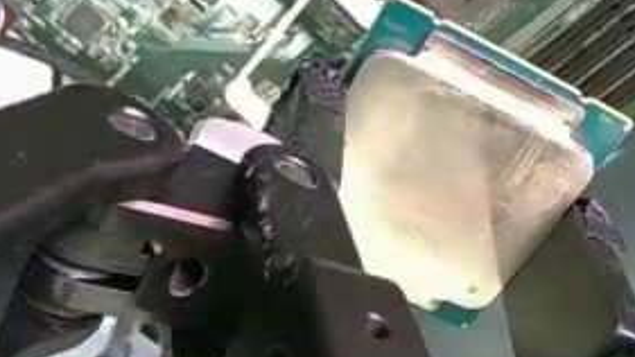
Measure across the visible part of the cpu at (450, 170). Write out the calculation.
Actual size ≈ 4.0 cm
Opposite edges: (344, 112), (552, 227)
Apparent size = √((552 − 344)² + (227 − 112)²) = 238 px
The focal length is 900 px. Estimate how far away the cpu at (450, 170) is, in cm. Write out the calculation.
Depth = focal length × actual size / apparent size = 900 × 4.0 / 238 = 15.1 cm
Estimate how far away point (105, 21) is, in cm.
31.3
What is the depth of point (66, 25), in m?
0.314
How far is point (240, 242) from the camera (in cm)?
10.5
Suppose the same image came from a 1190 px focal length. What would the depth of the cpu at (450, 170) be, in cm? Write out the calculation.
Depth = focal length × actual size / apparent size = 1190 × 4.0 / 238 = 20.0 cm
